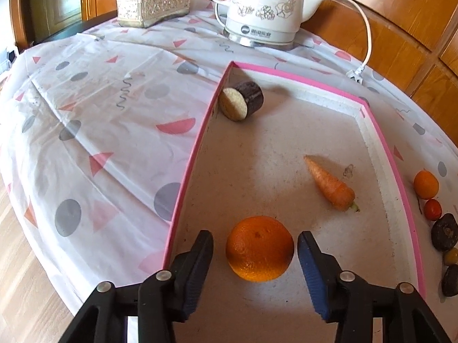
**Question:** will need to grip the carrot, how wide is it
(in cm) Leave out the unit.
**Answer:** 1.7

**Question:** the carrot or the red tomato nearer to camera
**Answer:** carrot

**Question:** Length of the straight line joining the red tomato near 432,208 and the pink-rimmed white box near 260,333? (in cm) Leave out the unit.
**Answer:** 25.3

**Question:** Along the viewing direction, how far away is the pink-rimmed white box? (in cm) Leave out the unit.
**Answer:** 10.5

